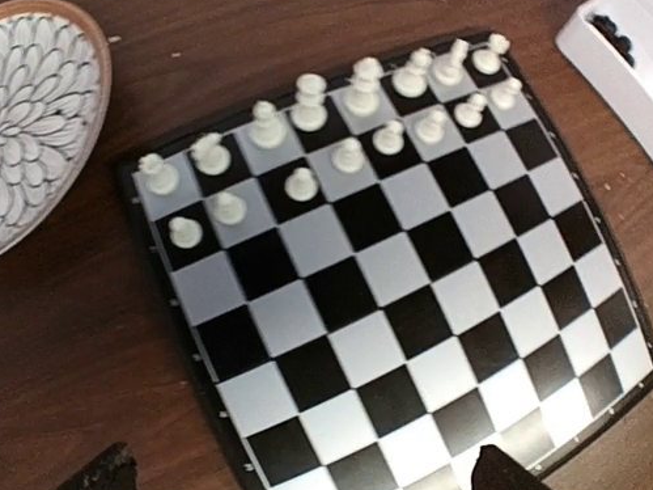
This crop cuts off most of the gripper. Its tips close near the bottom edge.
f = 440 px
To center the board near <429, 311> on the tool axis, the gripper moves 6.8cm to the right and 4.1cm down.
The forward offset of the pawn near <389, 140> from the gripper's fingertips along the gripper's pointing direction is 18.5cm.
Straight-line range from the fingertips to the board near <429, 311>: 15.5cm.
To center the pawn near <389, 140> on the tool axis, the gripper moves 4.8cm to the right and 4.0cm up.
